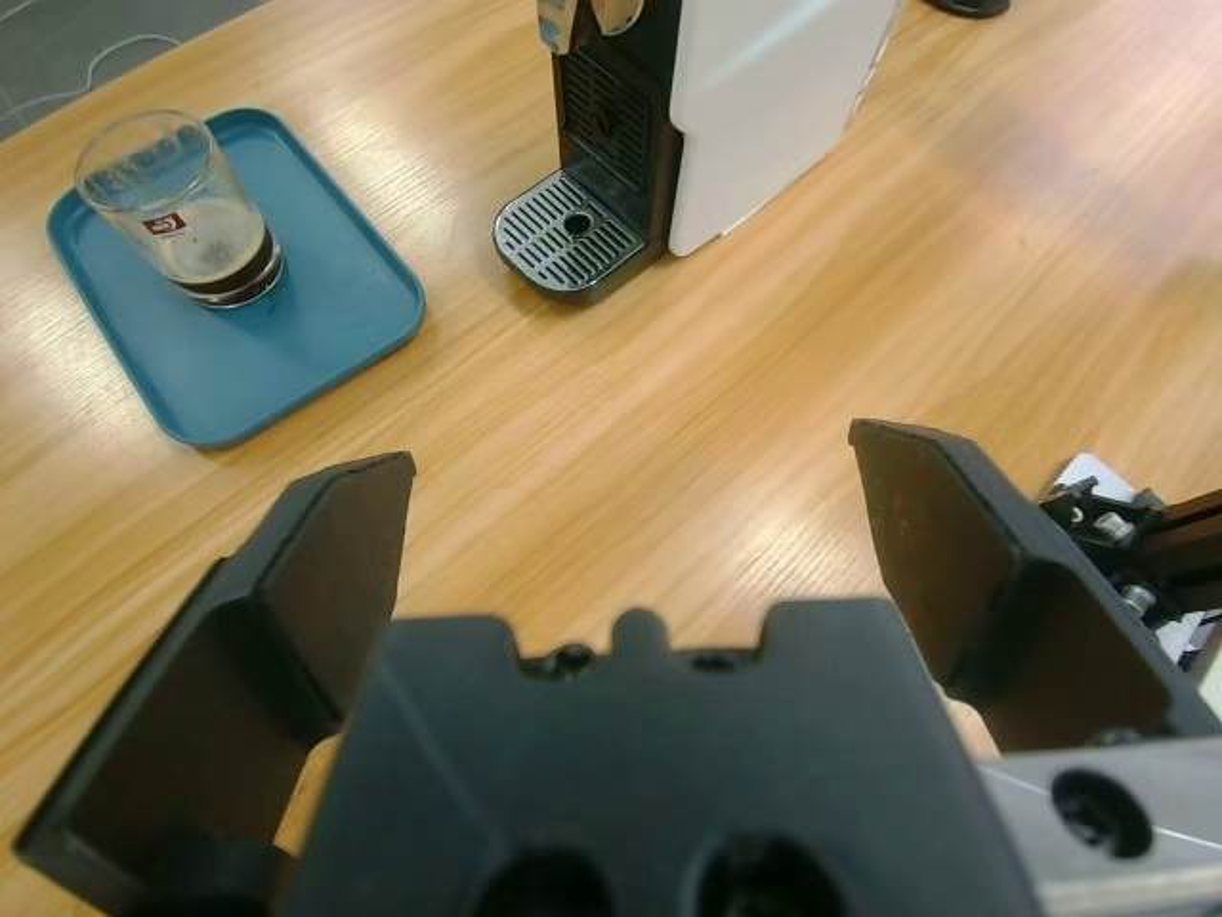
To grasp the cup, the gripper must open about 0.07 meters.
